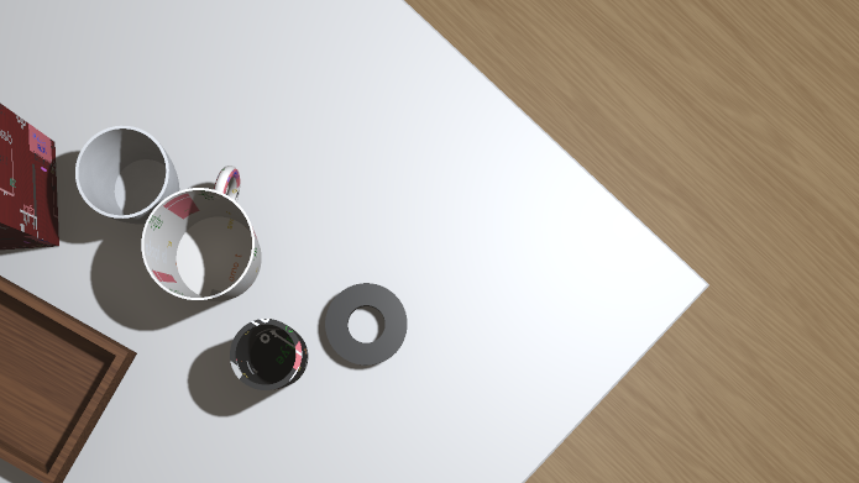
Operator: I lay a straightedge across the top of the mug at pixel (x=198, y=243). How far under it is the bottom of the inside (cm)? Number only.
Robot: 11
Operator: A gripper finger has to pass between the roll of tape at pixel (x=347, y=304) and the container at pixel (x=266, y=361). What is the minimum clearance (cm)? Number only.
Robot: 2
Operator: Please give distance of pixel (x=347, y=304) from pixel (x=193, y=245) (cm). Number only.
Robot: 14
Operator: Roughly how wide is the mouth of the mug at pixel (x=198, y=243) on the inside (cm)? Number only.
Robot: 8
